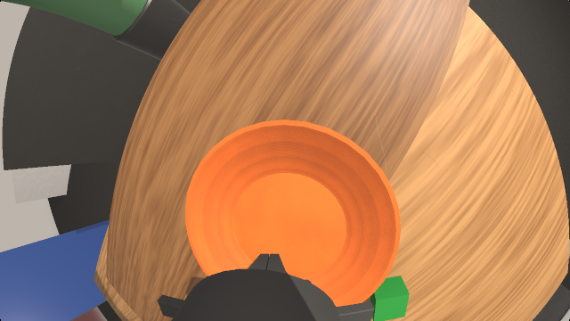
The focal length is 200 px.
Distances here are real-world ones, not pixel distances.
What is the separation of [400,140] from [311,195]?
0.07 meters

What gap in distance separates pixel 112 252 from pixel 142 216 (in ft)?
0.45

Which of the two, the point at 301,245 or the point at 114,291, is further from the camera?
the point at 114,291

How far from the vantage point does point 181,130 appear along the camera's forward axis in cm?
15.8

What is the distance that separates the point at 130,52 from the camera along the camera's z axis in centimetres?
34.5

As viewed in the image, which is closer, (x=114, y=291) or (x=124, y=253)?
(x=124, y=253)

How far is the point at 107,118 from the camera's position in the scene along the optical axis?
0.42 m

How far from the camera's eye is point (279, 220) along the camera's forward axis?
138mm

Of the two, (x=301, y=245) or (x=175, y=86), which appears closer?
(x=301, y=245)

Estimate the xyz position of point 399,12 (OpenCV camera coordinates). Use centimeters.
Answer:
(9.0, -11.6, 11.2)

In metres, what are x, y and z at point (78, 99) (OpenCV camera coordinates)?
(-0.509, -0.151, 0.298)

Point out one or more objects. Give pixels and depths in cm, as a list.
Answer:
- cube (390,300): 10.3 cm
- plate (295,208): 13.5 cm

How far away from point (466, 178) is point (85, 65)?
2.116 ft

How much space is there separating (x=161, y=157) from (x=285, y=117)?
0.12 m

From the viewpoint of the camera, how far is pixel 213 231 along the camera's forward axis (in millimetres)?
142

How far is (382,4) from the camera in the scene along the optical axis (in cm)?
11.5

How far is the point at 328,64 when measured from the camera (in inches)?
5.07

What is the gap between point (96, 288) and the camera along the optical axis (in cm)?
62.1
